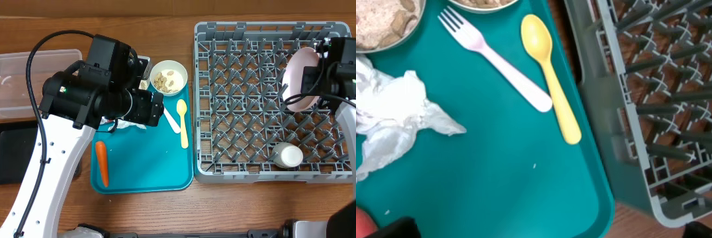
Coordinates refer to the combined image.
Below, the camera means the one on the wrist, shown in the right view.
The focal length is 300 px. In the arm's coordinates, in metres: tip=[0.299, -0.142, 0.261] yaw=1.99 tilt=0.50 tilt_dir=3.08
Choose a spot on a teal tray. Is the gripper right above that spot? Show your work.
Teal tray: at (496, 192)
Where the gripper would land: (495, 151)
Error right in the image ≈ 0.002 m
Error up in the image ≈ -0.048 m
Image right, in the arm's axes = (cos(yaw), sin(yaw)) = (cos(1.99), sin(1.99)) = (-0.407, 0.913)
Image up, in the arm's axes = (-sin(yaw), cos(yaw)) = (-0.913, -0.407)
Move = error right × image right + error up × image up = 0.002 × (-0.407, 0.913) + (-0.048) × (-0.913, -0.407) = (0.043, 0.021) m
New position = tip + move = (0.299, -0.142) + (0.043, 0.021) = (0.342, -0.121) m
Length of the move = √(0.043² + 0.021²) = 0.048 m
Lined up (within 0.02 m)? 0.048 ≥ 0.02, so no
